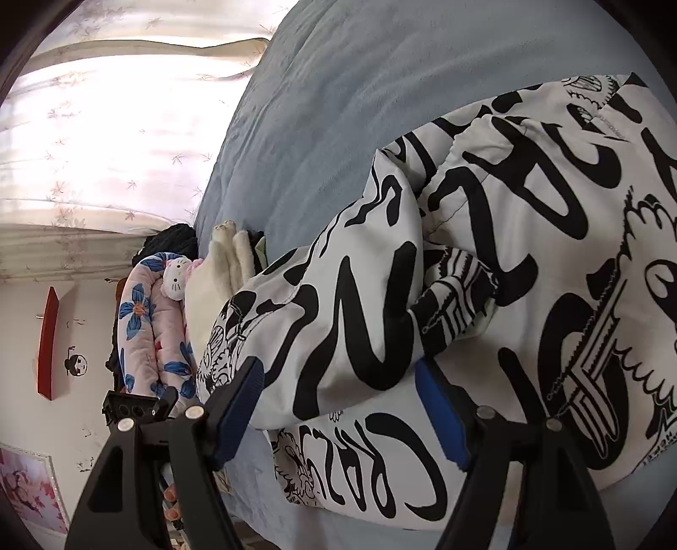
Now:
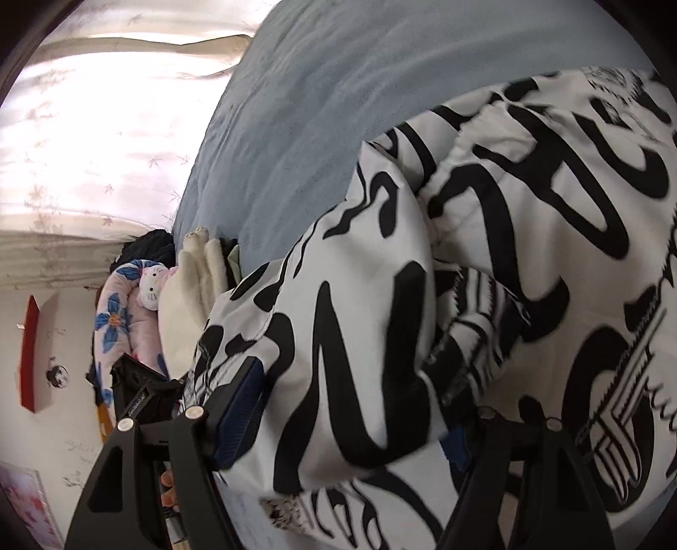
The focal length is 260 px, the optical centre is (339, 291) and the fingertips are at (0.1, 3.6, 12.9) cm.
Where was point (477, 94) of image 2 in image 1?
[470, 108]
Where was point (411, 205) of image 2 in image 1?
[410, 201]
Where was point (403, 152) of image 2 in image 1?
[409, 157]
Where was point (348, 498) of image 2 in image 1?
[359, 454]
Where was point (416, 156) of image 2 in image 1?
[419, 161]
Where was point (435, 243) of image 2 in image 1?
[432, 230]
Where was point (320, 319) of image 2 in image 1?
[341, 282]
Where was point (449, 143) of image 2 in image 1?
[446, 150]
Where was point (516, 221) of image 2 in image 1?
[494, 212]
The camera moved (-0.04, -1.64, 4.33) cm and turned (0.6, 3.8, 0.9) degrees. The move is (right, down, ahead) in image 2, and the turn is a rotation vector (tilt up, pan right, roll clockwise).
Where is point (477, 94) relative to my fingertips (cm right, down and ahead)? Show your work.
In image 1: (470, 108)
Lens distortion: too large to triangulate
Estimated depth ~ 11.8 cm
Right of the camera ~ 9.2 cm
Down from the camera ~ -13.2 cm
Offset = (right, down, depth) - fingertips = (9.2, -13.2, 11.8) - (0.1, 3.6, 12.9) = (9.1, -16.8, -1.1) cm
Between the fingers? no
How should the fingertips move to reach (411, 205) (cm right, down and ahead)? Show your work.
In image 1: (410, 201)
Lens distortion: small
Without the rotation = (410, 201) rotated by (-0.6, -3.8, -0.9) degrees = (390, 204)
Shift in x = 390 - 411 = -21 px
Pixels from centre = 390 - 339 = 51 px
Depth = (focal length * move right - pixels from centre * move ahead) / shift = (260 * (-0.04) - 51 * 4.33) / (-21) = (-10.4 - 220.83) / (-21) = -231.23 / (-21) = 11.0 cm
Right of the camera ~ 3.3 cm
Down from the camera ~ -3.9 cm
Offset = (right, down, depth) - fingertips = (3.3, -3.9, 11.0) - (0.1, 3.6, 12.9) = (3.2, -7.5, -1.9) cm
Between the fingers? no
